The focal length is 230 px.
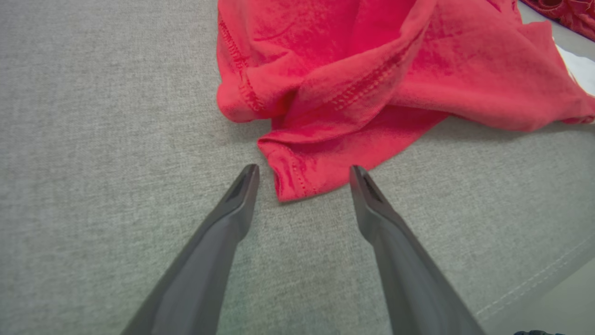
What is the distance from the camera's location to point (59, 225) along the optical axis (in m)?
0.085

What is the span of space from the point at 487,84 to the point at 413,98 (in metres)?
0.065

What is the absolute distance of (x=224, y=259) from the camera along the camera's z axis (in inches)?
2.72

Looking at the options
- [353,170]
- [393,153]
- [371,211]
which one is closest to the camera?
[371,211]

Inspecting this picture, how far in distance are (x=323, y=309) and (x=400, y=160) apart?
0.086 meters

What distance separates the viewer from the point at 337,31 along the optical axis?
0.119 meters

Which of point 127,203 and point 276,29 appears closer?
point 127,203

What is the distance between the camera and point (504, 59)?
0.131 meters

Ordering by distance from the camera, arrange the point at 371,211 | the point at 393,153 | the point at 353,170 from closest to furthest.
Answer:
the point at 371,211 → the point at 353,170 → the point at 393,153

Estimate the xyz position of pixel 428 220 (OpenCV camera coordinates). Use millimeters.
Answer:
(69, 32, 117)

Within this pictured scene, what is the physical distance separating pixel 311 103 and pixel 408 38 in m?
0.043

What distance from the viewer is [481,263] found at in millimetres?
114

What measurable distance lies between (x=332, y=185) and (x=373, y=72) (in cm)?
5.3

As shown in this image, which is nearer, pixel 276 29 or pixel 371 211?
pixel 371 211

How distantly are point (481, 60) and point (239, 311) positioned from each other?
0.183m

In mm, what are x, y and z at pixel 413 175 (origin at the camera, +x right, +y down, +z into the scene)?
(65, 9, 126)

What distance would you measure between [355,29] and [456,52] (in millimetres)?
63

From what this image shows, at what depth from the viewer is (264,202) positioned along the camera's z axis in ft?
0.343

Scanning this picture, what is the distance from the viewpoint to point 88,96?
4.45 inches

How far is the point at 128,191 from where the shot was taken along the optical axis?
96 millimetres

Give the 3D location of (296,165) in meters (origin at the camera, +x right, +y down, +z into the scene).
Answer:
(0.000, 0.003, 0.106)

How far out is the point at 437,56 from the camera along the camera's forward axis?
125 mm

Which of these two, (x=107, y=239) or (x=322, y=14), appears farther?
(x=322, y=14)
